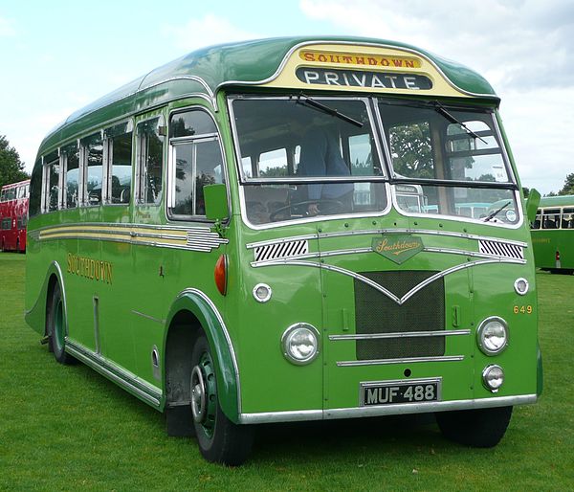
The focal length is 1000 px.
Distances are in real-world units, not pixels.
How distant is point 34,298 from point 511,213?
8034mm

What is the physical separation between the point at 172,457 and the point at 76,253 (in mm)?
4248

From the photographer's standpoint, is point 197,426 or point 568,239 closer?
point 197,426

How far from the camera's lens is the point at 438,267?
693cm

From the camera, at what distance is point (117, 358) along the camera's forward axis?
31.0 ft

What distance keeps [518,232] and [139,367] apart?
350 cm

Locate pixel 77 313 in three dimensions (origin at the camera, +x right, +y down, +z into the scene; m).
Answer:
(-2.32, 0.75, 11.16)

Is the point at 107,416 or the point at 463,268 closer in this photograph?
the point at 463,268

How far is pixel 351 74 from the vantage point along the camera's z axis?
23.5 feet

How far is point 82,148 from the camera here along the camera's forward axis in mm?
11039

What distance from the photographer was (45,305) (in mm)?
12875

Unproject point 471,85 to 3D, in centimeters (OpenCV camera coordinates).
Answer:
(138, -120, 751)

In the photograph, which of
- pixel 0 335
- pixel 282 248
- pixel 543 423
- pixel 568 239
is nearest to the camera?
pixel 282 248

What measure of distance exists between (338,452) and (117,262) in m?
3.01

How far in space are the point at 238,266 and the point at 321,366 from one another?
863 millimetres

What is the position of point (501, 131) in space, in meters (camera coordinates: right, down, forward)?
(1.63, -0.87, 7.63)

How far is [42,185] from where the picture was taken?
1327cm

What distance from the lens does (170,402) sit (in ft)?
25.8

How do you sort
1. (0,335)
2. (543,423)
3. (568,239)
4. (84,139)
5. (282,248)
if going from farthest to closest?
1. (568,239)
2. (0,335)
3. (84,139)
4. (543,423)
5. (282,248)

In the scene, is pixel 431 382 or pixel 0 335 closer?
pixel 431 382

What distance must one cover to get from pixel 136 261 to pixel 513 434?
3.51 m

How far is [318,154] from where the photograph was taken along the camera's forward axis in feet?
23.5

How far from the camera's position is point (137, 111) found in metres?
8.89
